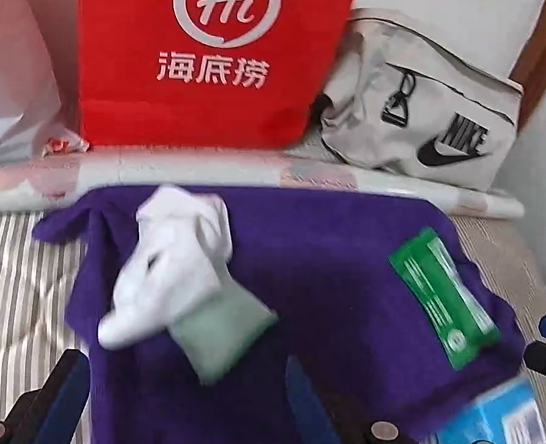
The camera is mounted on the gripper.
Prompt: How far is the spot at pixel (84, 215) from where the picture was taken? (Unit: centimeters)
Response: 22.9 centimeters

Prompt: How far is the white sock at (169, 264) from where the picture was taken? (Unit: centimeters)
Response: 19.0 centimeters

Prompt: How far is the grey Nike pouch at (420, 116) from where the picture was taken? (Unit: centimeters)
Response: 39.0 centimeters

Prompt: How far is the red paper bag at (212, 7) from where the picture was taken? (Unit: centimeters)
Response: 25.9 centimeters

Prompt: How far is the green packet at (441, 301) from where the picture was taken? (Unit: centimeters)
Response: 32.3 centimeters

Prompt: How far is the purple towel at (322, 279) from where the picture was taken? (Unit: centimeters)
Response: 30.6 centimeters

